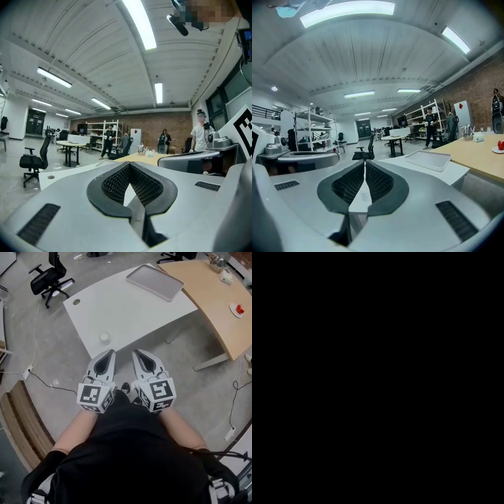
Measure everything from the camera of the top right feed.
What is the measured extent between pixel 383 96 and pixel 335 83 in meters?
2.73

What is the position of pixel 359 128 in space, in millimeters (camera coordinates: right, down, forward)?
(-1608, 204, 6529)

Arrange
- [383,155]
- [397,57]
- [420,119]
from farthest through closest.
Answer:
[420,119] → [383,155] → [397,57]

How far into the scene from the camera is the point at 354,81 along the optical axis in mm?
2272

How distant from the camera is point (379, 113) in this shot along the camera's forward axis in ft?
20.96

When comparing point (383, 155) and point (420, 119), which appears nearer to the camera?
point (383, 155)

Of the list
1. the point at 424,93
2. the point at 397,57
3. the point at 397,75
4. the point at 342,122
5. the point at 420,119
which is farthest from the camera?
the point at 342,122

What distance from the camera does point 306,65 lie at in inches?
38.11

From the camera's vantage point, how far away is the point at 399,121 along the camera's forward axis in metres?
5.39

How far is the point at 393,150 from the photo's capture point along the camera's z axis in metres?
2.61

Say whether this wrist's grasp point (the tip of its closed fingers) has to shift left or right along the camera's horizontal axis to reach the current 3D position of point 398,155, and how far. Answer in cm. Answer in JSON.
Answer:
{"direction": "right", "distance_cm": 81.0}

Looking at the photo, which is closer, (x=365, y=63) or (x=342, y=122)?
(x=365, y=63)

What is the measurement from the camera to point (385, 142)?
5665 millimetres

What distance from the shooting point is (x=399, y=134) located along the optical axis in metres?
2.64

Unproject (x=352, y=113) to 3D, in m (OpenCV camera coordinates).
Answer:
(-2.075, -1.023, 5.696)

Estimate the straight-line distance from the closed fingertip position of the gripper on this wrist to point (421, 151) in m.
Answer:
0.92

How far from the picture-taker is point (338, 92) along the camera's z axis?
269.4cm

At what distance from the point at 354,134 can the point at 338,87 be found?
15.696 ft

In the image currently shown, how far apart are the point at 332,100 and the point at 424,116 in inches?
191.70

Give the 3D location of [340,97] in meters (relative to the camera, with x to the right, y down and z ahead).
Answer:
(-1.734, -1.381, 3.095)

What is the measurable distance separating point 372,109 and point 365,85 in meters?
3.53

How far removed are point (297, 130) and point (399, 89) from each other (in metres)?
3.87

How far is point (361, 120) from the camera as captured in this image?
21.384ft

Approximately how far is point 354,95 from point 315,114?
1550 millimetres

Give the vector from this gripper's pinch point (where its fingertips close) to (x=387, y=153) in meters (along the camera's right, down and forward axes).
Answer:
(0.442, 1.149, 3.096)

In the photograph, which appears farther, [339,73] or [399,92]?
[399,92]

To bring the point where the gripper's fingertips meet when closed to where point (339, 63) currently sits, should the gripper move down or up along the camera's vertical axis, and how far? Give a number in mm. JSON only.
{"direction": "up", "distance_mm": 1637}
